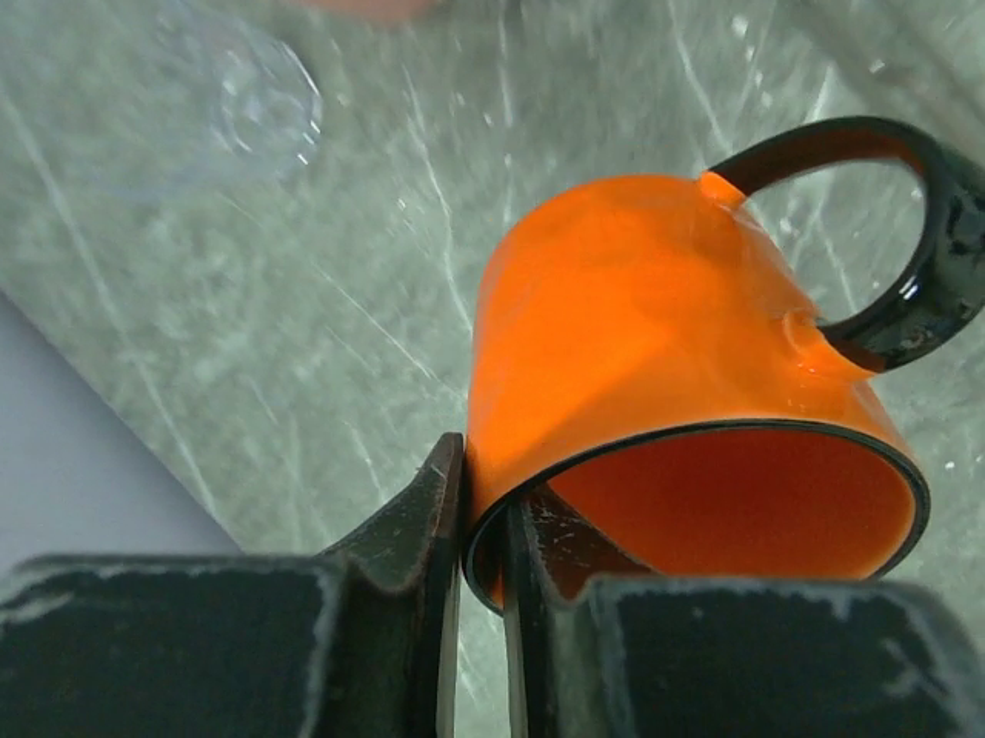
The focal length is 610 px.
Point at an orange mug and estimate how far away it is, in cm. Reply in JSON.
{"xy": [662, 380], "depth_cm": 9.6}
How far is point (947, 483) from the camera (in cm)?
26.9
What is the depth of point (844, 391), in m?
0.10
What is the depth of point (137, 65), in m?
0.32
